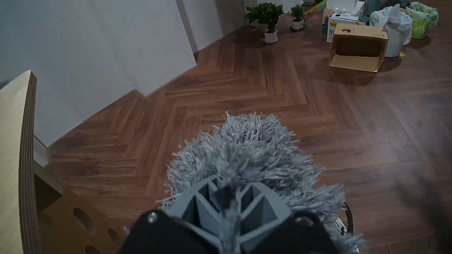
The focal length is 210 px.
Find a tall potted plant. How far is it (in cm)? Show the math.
Position in the image: (297, 10)
Endpoints: (297, 4), (298, 30)
Size in pixels = √((298 - 297)² + (30 - 4)²) = 26 px
True size ≈ 21.9 cm
Depth = focal length · true size / size in pixels = 210 · 21.9 / 26 = 176.9 cm
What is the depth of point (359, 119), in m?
1.033
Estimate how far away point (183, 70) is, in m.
1.692
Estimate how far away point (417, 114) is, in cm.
97.4
